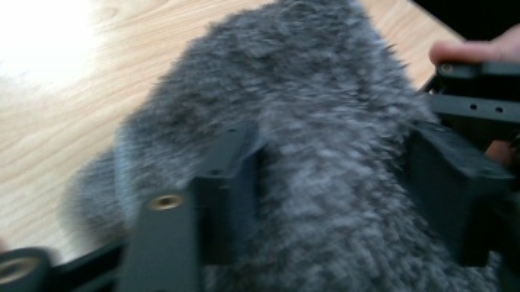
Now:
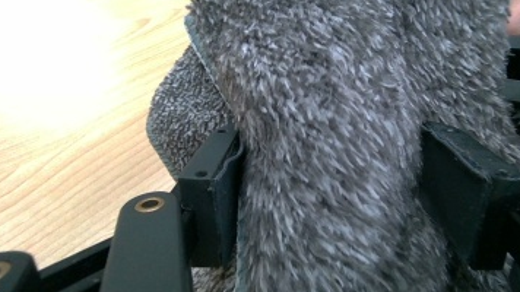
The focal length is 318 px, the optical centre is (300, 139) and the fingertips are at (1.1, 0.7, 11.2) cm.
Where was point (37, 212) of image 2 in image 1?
[41, 186]
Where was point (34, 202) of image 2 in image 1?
[38, 175]
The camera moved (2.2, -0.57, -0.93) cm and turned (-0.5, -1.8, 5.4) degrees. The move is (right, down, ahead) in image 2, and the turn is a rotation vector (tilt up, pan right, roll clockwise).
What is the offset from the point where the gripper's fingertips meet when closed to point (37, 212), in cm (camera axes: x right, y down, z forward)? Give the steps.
Match in image 1: (41, 186)
Lens distortion: small
Without the rotation = (41, 186) rotated by (0.5, 1.8, -5.4) degrees = (63, 205)
Disparity in x = 63 - 37 = 26 px
Pixels from centre = 63 - 300 = -237 px
Depth = (focal length × move right - pixels from centre × move ahead) / disparity = (318 × 2.2 - (-237) × (-0.93)) / 26 = (699.6 - 220.41) / 26 = 479.19 / 26 = 18.4 cm
Right of the camera ≈ -15.4 cm
Down from the camera ≈ 4.3 cm
From the fingertips = (right, down, depth) - fingertips = (-15.4, 4.3, 18.4) - (1.1, 0.7, 11.2) = (-16.5, 3.6, 7.2) cm
If I closed now, would that point be between the fingertips? no
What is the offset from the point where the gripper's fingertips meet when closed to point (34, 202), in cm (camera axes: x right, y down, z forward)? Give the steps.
Match in image 1: (38, 175)
Lens distortion: small
Without the rotation = (38, 175) rotated by (0.5, 1.8, -5.4) degrees = (59, 195)
Disparity in x = 59 - 34 = 25 px
Pixels from centre = 59 - 300 = -241 px
Depth = (focal length × move right - pixels from centre × move ahead) / disparity = (318 × 2.2 - (-241) × (-0.93)) / 25 = (699.6 - 224.13) / 25 = 475.47 / 25 = 19.0 cm
Right of the camera ≈ -16.1 cm
Down from the camera ≈ 3.8 cm
From the fingertips = (right, down, depth) - fingertips = (-16.1, 3.8, 19.0) - (1.1, 0.7, 11.2) = (-17.2, 3.1, 7.8) cm
If I closed now, would that point be between the fingertips? no
